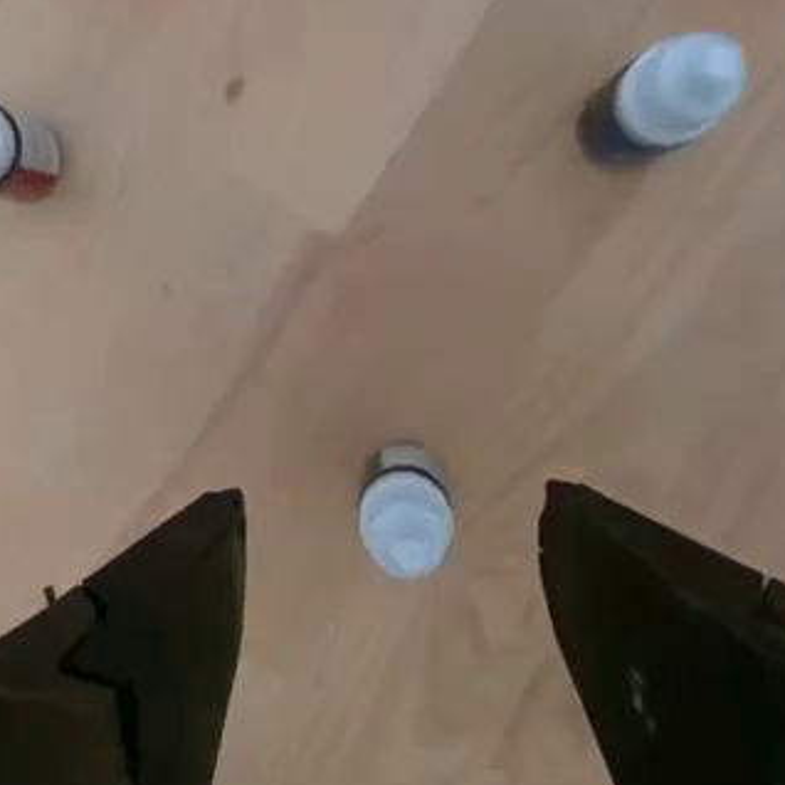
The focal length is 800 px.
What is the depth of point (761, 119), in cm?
17.3
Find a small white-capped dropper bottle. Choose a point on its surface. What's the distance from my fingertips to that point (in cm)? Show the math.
Where the fingertips would meet: pixel (387, 505), depth ~ 11.0 cm
Small white-capped dropper bottle: pixel (408, 519), depth ~ 14.7 cm
Ahead = object depth - fingertip depth = 14.7 - 11.0 = 3.7 cm
Right of the fingertips ~ 0.7 cm
Down from the fingertips ~ 0.9 cm
Distance = sqrt(ahead**2 + right**2 + down**2) = sqrt(3.7**2 + 0.7**2 + 0.9**2) = 3.9 cm
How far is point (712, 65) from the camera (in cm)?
13.2
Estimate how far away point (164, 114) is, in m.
0.183
